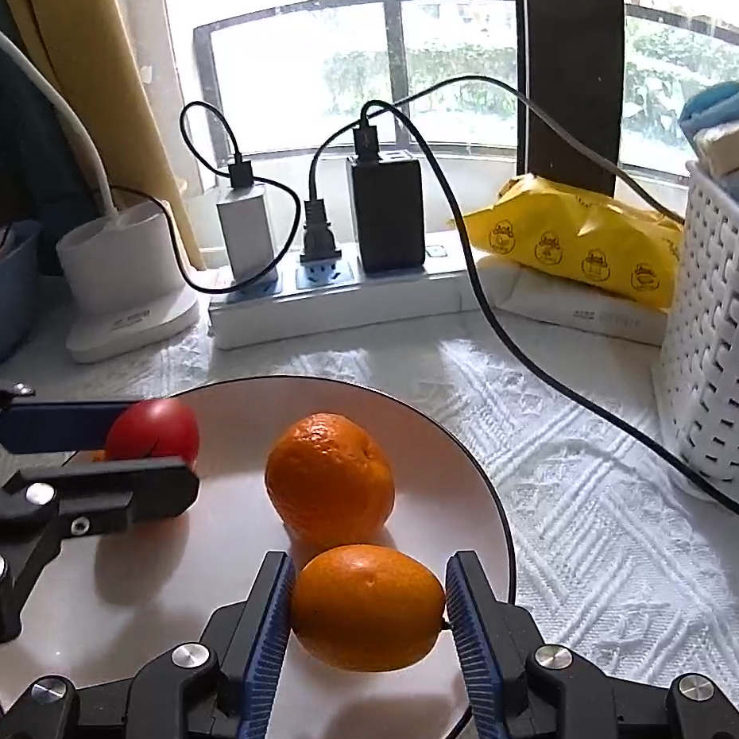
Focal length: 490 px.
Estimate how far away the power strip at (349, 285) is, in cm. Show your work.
Physical size ≈ 15.2 cm
Edge pixels: (208, 308), (466, 267)
Size in pixels = √((466 - 208)² + (308 - 267)²) = 261 px
Depth = focal length × physical size / size in pixels = 490 × 15.2 / 261 = 28.5 cm
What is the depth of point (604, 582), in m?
0.150
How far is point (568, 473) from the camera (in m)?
0.187
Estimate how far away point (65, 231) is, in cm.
36.1
